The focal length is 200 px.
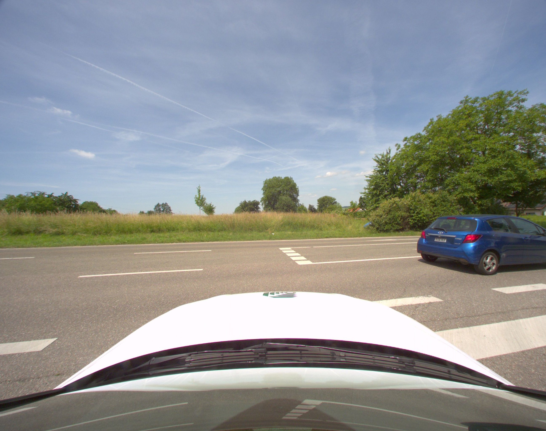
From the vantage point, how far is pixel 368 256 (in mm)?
7343

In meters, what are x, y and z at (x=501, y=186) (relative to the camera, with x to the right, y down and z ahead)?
(18.69, -2.27, 17.00)

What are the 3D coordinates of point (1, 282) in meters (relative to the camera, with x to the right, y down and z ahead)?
(-6.33, 1.54, 4.69)

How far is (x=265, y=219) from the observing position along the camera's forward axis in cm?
1589

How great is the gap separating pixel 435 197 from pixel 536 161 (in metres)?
9.28

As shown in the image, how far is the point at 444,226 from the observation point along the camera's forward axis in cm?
664

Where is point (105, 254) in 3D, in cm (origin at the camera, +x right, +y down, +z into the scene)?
(-663, 153, 791)

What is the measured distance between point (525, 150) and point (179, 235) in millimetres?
29717

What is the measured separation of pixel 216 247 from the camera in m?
9.39

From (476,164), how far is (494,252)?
16063 millimetres

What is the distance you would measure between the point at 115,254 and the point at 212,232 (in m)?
5.84

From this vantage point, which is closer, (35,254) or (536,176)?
(35,254)

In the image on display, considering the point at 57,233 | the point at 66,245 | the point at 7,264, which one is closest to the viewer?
the point at 7,264

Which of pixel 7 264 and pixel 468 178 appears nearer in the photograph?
pixel 7 264

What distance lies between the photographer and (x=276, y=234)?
44.2 feet

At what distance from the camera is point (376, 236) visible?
14.0 m

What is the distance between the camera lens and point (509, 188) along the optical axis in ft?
59.0

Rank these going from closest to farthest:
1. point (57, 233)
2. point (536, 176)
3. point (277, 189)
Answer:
point (57, 233)
point (536, 176)
point (277, 189)

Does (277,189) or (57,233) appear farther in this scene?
(277,189)

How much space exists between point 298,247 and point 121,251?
7462 mm

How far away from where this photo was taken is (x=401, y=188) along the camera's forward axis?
935 inches

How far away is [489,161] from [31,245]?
28907mm

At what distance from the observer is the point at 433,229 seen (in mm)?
6087
